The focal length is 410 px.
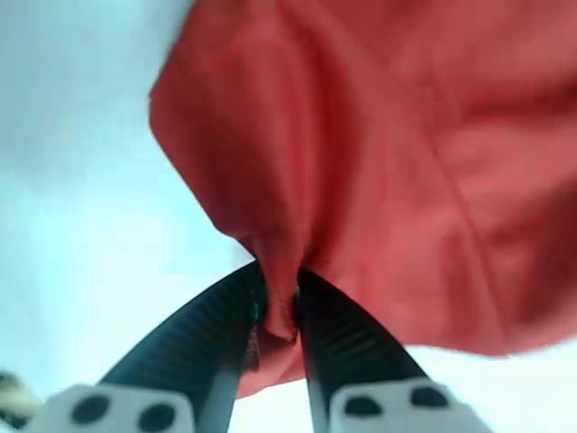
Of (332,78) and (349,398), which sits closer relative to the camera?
(349,398)

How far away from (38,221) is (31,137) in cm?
3.0

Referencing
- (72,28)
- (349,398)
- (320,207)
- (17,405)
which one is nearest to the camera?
(349,398)

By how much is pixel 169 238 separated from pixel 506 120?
113 mm

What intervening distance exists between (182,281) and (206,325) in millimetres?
53

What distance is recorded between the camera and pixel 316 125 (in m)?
0.12

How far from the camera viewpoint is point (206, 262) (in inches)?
5.73

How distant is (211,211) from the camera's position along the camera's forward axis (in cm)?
13.7

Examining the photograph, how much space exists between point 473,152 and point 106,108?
0.366ft

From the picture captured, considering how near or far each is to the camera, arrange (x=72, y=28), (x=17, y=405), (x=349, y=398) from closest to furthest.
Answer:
(x=349, y=398) → (x=72, y=28) → (x=17, y=405)

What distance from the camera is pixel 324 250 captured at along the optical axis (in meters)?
0.14

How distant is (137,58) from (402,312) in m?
0.12

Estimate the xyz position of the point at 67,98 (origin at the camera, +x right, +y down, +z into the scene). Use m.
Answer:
(-0.064, -0.033, 0.121)

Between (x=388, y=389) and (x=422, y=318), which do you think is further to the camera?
(x=422, y=318)

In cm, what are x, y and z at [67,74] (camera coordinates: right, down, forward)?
(-6.2, -3.9, 11.8)

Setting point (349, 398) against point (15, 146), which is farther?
point (15, 146)

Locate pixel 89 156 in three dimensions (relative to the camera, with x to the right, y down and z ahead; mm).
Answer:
(-61, -17, 129)

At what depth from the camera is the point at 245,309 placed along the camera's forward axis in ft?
0.36

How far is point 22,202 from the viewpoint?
13.8cm

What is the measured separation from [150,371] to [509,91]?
11.6 centimetres

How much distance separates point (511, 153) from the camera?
0.410 ft

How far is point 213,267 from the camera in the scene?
0.480ft

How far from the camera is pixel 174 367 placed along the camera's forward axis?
85mm
